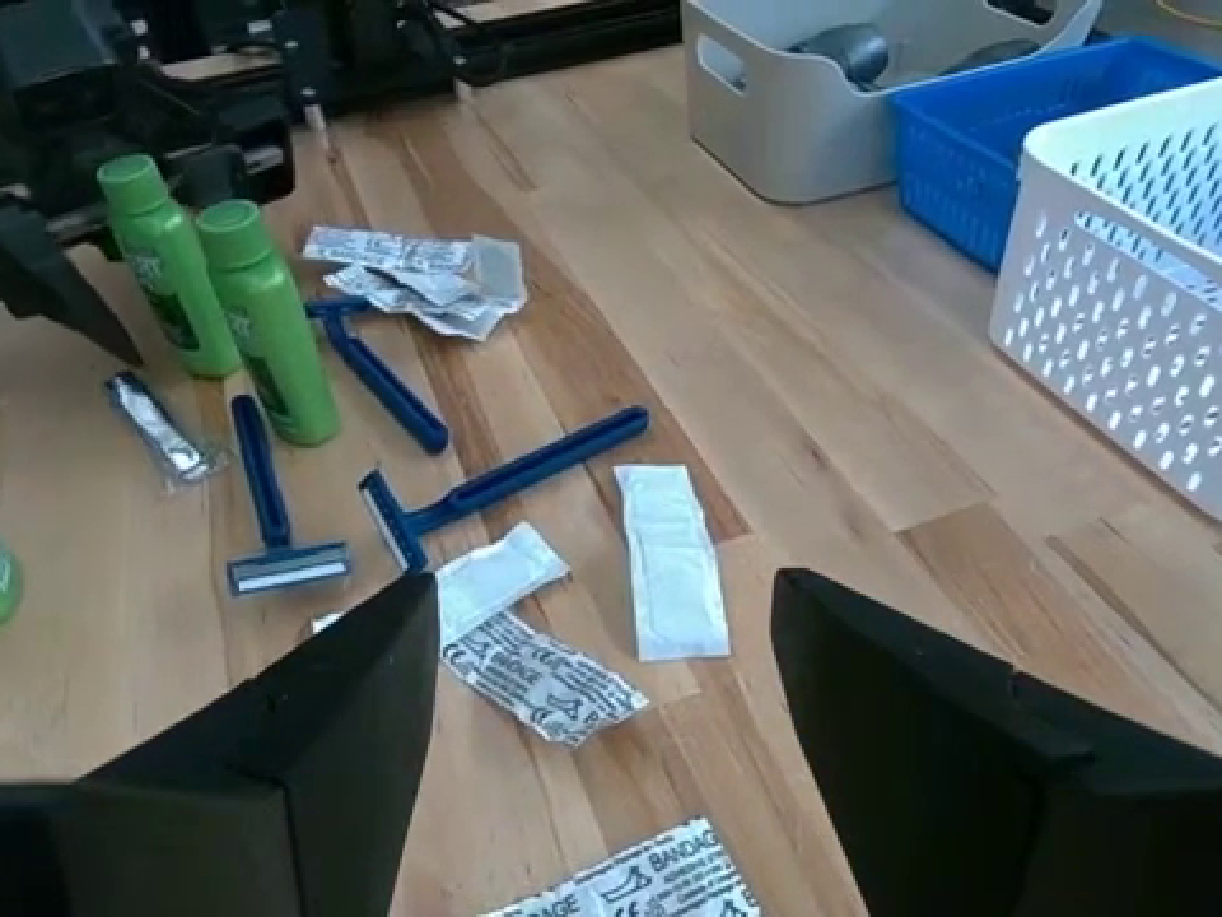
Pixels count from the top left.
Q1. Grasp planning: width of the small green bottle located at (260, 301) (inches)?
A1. About 1.1 inches.

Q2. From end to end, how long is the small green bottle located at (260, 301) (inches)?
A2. About 3.9 inches.

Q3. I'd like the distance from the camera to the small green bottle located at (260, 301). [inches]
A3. About 11.6 inches.

